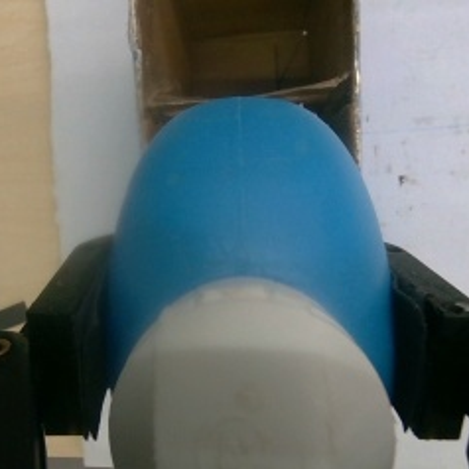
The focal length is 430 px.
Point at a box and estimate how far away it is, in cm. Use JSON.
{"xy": [219, 48], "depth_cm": 36.1}
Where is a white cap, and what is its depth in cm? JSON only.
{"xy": [249, 395], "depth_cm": 5.5}
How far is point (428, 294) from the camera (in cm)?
7.9
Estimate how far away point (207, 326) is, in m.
0.06
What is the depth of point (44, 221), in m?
0.42
